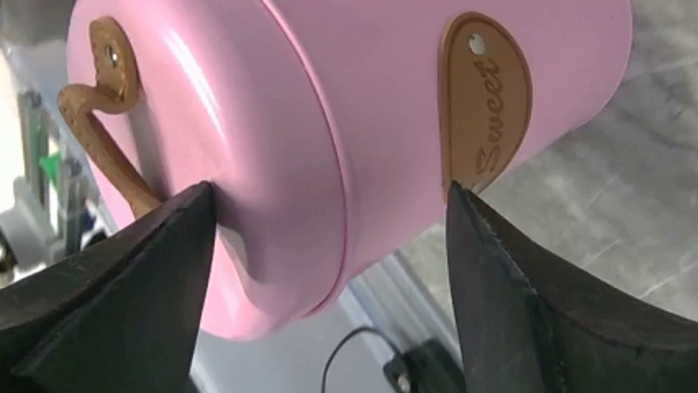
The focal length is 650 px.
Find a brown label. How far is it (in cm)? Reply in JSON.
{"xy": [489, 100], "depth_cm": 16.1}
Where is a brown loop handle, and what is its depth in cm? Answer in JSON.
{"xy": [99, 140], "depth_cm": 14.9}
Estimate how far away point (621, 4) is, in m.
0.205
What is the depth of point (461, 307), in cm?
12.7
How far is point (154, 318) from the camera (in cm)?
10.5
